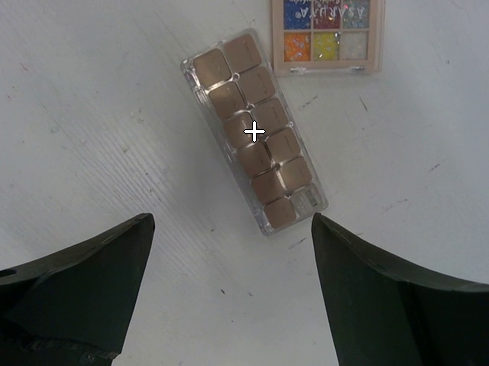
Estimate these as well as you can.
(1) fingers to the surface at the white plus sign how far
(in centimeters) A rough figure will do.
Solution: ~7 centimeters
